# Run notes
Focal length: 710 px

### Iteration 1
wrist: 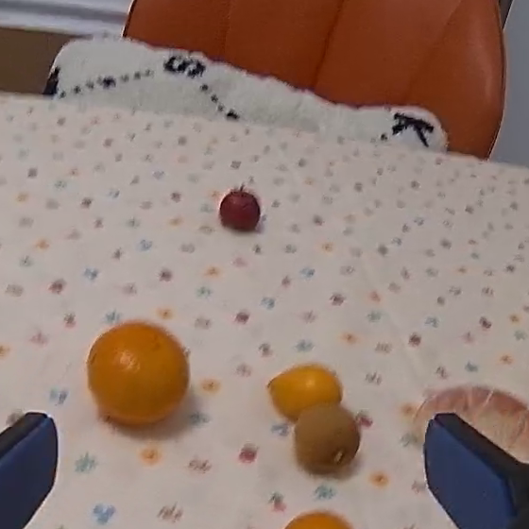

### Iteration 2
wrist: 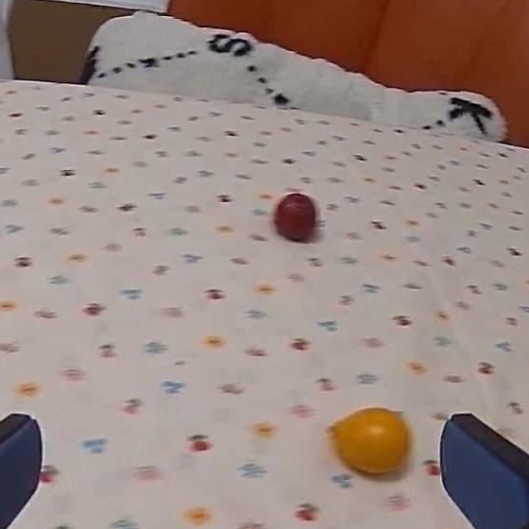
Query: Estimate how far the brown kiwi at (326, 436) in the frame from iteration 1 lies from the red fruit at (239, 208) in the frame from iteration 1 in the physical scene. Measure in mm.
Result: 178 mm
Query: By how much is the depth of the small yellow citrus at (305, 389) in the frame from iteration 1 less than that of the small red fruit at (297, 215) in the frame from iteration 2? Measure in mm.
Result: 87 mm
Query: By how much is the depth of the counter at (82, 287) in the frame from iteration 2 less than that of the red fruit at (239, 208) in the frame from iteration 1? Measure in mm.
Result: 93 mm
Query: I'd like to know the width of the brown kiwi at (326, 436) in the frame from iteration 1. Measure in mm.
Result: 24 mm
